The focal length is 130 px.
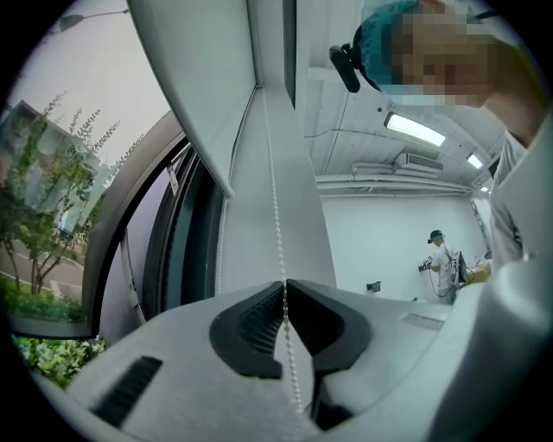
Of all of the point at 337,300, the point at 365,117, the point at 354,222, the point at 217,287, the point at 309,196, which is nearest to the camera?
the point at 337,300

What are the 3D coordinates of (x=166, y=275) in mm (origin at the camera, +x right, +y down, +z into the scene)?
(-172, 86, 152)

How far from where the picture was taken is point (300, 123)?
1122mm

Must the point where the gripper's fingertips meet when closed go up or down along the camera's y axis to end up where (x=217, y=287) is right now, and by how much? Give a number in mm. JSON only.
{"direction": "down", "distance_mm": 79}

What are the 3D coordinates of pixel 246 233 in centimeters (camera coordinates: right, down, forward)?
(-6.7, 2.9, 26.4)

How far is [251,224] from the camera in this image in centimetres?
27.1

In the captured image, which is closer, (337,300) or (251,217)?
(337,300)

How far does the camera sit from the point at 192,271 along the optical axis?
200mm

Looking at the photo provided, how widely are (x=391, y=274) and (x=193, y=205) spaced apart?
2355 mm

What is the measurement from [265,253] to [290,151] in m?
0.296

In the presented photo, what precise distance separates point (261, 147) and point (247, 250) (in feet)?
1.035

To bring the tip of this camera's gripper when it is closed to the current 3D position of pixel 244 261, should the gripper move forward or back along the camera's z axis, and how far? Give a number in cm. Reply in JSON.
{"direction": "forward", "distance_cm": 13.1}

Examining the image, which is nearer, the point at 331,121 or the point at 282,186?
the point at 282,186

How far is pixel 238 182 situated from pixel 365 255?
197.0 centimetres

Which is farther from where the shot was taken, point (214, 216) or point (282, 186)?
point (282, 186)

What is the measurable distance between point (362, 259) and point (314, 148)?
168.1 cm

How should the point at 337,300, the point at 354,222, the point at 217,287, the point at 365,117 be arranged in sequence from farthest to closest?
1. the point at 354,222
2. the point at 365,117
3. the point at 217,287
4. the point at 337,300

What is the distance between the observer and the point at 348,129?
1319mm

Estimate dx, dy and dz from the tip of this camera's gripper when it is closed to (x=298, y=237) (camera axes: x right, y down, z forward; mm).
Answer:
(30, -17, 143)

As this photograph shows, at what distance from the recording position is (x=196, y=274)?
0.199m

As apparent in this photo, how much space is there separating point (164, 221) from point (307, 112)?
1593 millimetres

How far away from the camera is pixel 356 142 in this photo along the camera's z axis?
1474mm

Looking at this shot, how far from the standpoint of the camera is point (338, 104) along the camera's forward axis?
1051 mm

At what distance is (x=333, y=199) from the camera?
2.015 meters

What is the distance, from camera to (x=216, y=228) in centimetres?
25.6

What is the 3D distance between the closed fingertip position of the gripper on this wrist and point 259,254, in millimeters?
143

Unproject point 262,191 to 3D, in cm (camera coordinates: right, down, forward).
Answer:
(-4.0, -6.8, 30.4)
